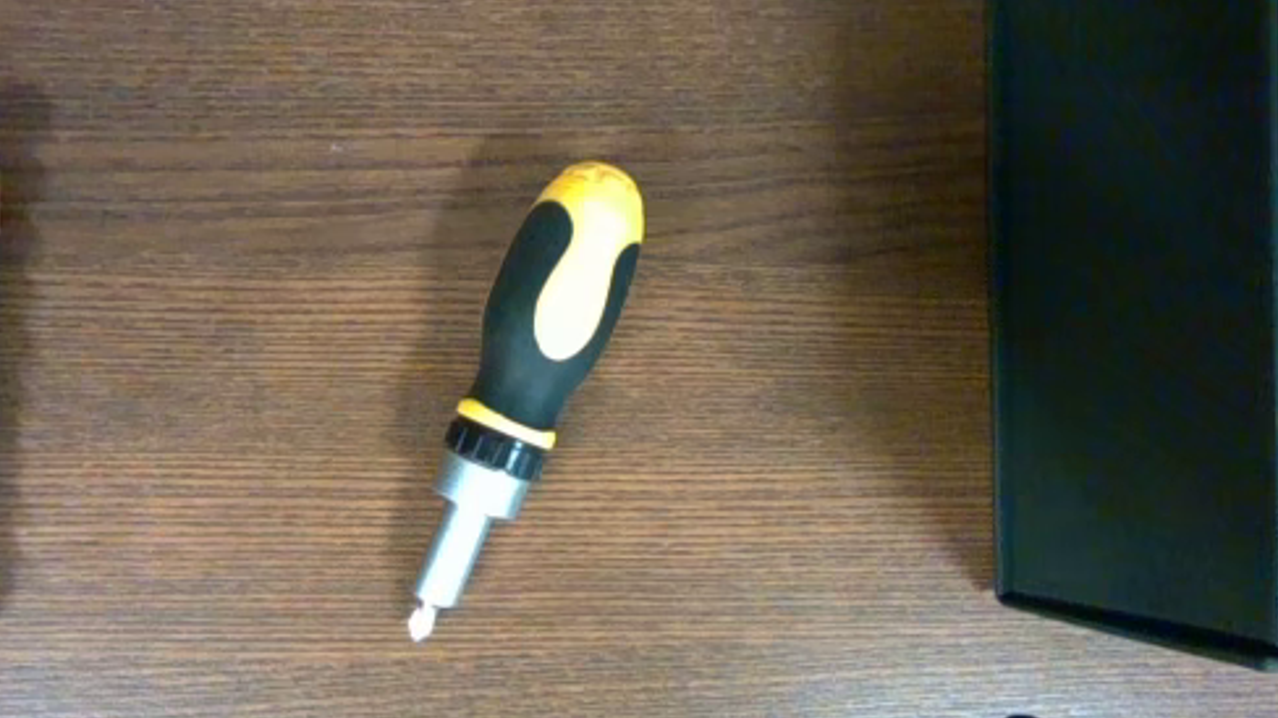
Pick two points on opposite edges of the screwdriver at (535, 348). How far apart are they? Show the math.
Real size ≈ 12.0 cm
Edge pixels: (412, 636), (612, 169)
Size in pixels = √((612 - 412)² + (636 - 169)²) = 508 px
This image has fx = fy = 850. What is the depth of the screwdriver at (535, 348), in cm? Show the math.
Depth = focal length · real size / size in pixels = 850 · 12.0 / 508 = 20.1 cm
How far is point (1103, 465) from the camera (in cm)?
18.9
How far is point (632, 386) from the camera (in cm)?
22.0
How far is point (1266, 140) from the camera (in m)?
0.150
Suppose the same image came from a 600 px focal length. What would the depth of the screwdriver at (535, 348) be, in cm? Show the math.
Depth = focal length · real size / size in pixels = 600 · 12.0 / 508 = 14.2 cm
